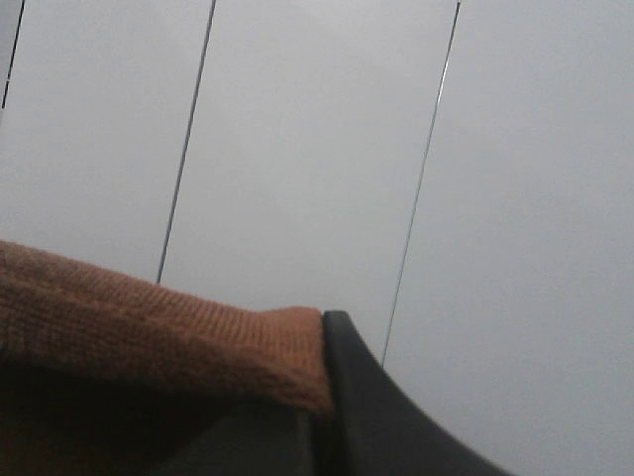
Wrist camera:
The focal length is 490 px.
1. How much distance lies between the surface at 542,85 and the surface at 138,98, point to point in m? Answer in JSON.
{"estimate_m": 0.557}
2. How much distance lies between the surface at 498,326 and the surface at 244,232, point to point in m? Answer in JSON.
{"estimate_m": 0.377}
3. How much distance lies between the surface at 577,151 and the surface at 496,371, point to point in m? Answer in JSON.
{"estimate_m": 0.314}
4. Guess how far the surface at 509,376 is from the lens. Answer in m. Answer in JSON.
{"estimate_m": 0.681}
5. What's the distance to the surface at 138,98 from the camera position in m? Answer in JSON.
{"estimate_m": 0.716}
